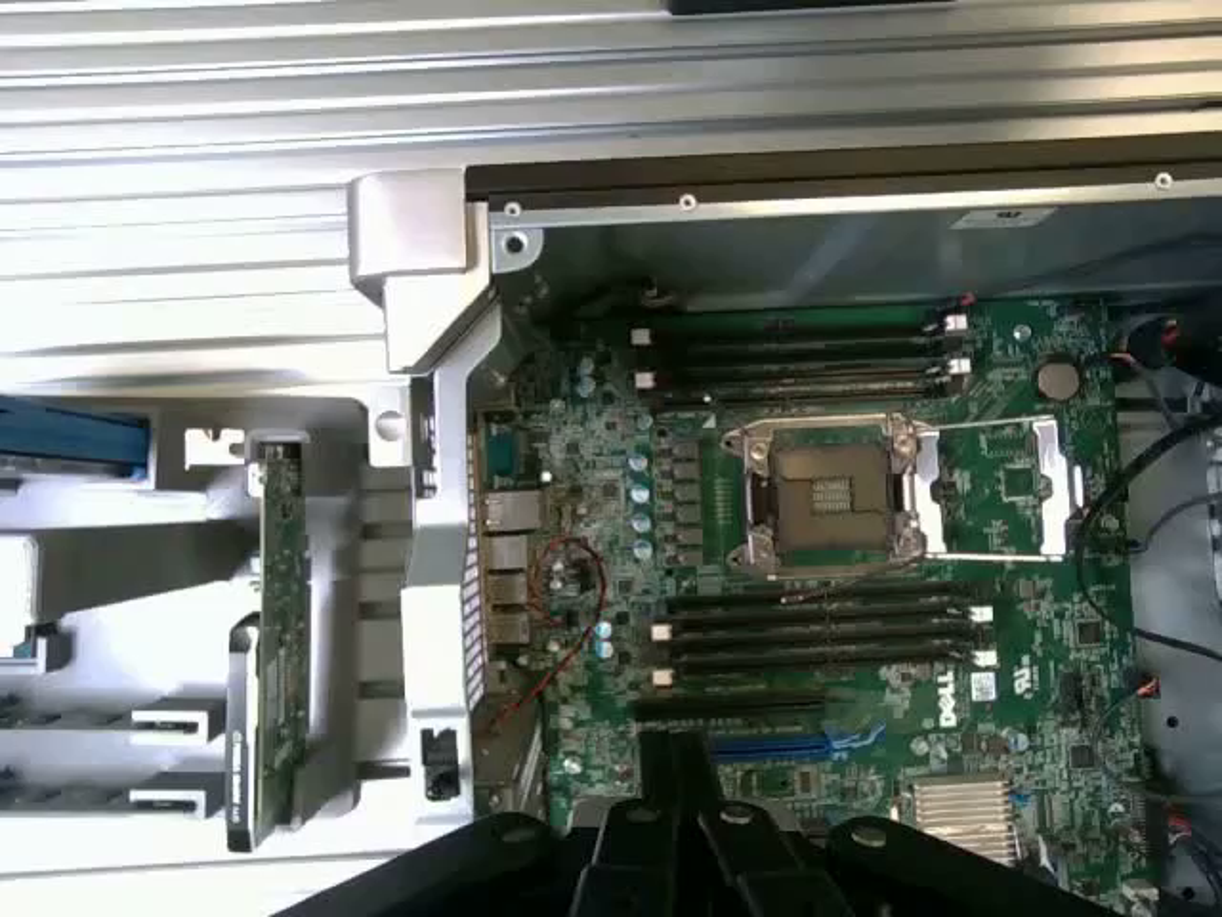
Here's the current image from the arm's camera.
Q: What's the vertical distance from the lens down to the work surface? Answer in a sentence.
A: The camera is 37.7 centimeters above the work surface.
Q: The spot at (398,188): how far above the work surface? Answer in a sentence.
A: Relative to the work surface, the height of the spot at (398,188) is 16.8 centimeters.
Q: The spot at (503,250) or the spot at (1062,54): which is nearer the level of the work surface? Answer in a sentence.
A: Of the spot at (503,250) and the spot at (1062,54), the spot at (1062,54) is lower.
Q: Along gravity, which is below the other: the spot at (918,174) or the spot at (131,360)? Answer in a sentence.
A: The one that's lower is the spot at (131,360).
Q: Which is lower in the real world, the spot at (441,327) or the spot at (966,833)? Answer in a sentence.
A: Of the spot at (441,327) and the spot at (966,833), the spot at (966,833) is lower.
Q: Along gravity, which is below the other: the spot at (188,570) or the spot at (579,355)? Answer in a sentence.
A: The one that's lower is the spot at (579,355).
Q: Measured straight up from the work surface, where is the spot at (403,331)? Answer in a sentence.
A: The spot at (403,331) is 16.4 centimeters above the work surface.
